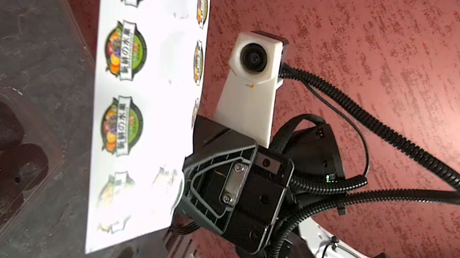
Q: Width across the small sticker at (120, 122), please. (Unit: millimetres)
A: About 18 millimetres.
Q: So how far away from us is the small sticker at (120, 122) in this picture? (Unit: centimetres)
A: Looks like 13.0 centimetres.
